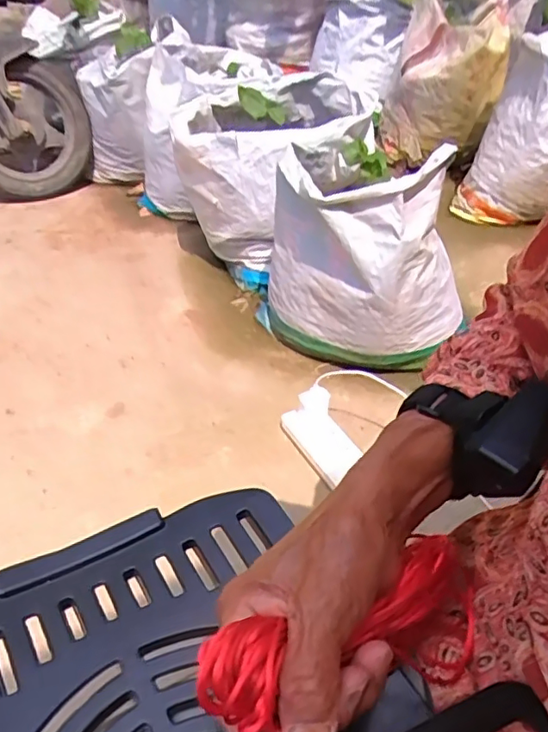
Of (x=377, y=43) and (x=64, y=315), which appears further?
(x=377, y=43)

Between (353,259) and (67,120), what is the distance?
137.9 cm

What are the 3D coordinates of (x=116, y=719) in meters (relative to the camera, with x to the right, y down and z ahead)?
(-0.078, 0.176, 0.277)

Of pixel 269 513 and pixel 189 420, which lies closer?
pixel 269 513

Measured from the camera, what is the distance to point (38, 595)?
324 millimetres

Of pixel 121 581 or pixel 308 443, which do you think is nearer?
pixel 121 581

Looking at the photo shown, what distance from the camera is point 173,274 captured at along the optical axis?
1.536 metres

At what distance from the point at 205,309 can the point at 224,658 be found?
3.968 ft

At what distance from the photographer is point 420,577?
0.290m

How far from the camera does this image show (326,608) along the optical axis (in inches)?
9.25

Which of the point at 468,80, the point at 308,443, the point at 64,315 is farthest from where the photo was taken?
the point at 468,80

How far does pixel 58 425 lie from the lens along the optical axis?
3.565 feet

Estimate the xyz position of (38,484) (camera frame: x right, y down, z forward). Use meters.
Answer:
(-0.393, 0.200, 0.961)

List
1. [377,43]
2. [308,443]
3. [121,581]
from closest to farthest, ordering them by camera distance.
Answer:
[121,581]
[308,443]
[377,43]

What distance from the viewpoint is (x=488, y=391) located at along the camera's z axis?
0.327 metres

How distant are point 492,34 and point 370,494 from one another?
181.6cm

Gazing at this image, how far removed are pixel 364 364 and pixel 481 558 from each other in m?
0.843

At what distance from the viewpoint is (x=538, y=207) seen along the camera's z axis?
5.567 feet

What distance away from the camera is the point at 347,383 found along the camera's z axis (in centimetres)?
114.1

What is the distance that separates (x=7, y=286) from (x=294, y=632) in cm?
149.9

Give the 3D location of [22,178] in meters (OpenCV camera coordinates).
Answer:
(-0.806, -0.601, 1.913)

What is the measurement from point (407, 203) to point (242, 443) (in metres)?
0.511

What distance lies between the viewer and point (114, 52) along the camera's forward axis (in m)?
1.869
